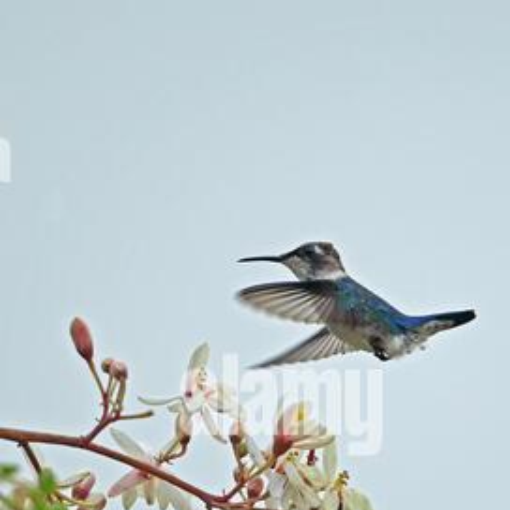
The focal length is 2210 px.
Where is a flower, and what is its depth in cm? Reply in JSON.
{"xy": [199, 396], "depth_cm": 54.1}
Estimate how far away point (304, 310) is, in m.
0.722
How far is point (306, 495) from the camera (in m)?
0.525
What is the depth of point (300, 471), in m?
0.528
